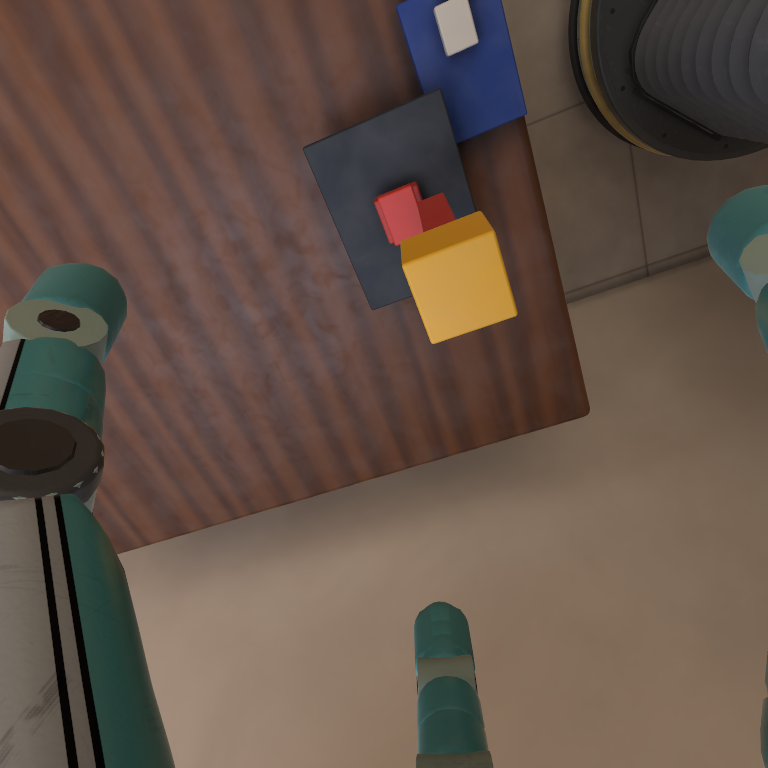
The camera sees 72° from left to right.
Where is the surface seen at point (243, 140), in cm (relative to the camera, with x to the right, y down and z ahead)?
(-14.9, -25.9, 55.8)

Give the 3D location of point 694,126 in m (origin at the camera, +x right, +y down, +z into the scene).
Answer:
(0.601, -0.498, 1.014)

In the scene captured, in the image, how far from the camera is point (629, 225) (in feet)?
4.452

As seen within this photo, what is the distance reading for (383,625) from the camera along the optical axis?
828mm

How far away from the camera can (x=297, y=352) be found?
686 mm

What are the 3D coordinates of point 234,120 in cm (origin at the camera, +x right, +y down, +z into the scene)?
(-15.6, -27.5, 54.8)

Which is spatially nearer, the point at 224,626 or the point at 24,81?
the point at 24,81

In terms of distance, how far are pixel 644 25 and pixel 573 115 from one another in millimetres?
317

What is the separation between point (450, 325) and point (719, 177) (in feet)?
4.411

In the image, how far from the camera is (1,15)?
1.651 feet

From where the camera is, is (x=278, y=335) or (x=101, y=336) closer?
(x=101, y=336)

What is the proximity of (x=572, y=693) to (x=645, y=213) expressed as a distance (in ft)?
3.800

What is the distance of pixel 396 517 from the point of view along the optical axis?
3.335 feet

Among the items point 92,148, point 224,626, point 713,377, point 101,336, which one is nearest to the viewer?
point 101,336

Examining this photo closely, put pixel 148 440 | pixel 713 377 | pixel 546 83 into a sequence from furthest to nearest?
pixel 546 83, pixel 713 377, pixel 148 440

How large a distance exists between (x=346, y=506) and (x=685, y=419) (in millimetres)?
670

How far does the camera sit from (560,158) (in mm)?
1276

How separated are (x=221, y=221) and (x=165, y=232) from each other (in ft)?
0.224

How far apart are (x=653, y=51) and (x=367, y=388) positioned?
75.9 centimetres

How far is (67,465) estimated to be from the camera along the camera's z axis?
0.070 meters

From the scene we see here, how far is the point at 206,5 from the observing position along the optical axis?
0.498 meters

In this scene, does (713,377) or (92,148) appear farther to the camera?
(713,377)

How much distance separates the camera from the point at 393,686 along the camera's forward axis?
0.740 meters
